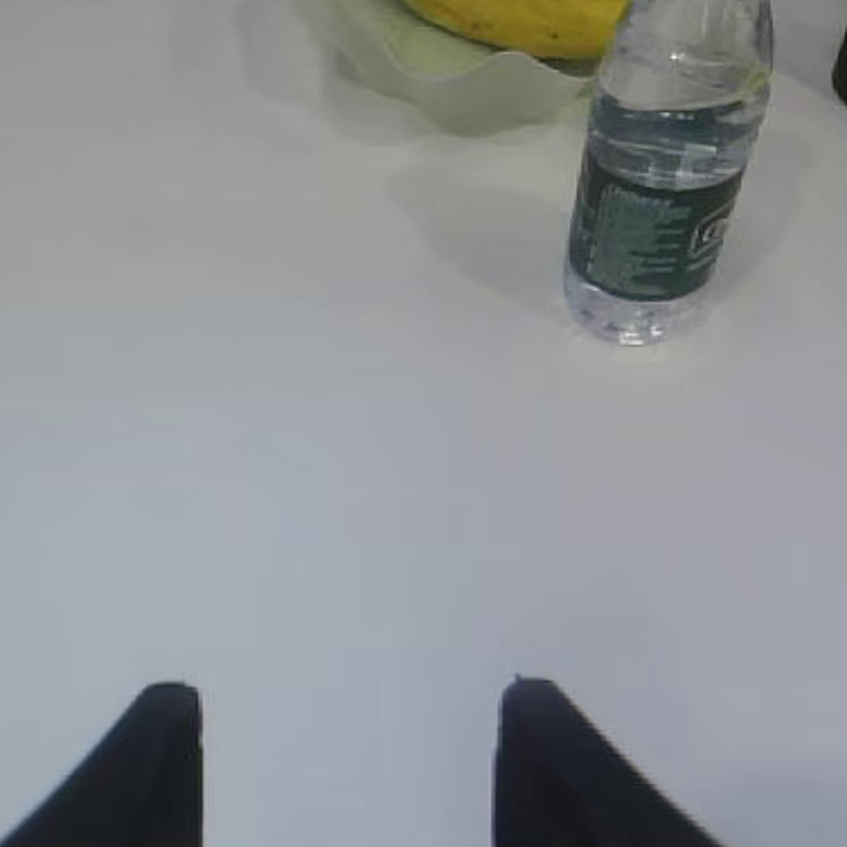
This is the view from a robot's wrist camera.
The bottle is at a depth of 39 centimetres.
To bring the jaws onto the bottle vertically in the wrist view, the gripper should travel 6 centimetres up.
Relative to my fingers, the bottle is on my right.
